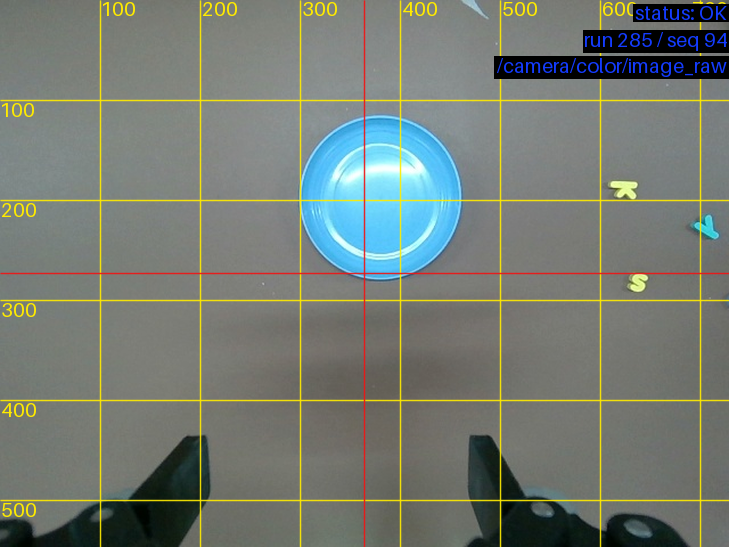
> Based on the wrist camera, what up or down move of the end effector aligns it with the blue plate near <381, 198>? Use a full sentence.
Relative to where the jaws point in the wrist view, the blue plate near <381, 198> is 12.7 centimetres up.
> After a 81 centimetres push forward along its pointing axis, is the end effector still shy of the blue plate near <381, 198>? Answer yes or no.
No.
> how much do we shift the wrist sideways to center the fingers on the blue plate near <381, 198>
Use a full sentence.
The left-right offset of the blue plate near <381, 198> with respect to the end effector is 2.6 centimetres to the right.
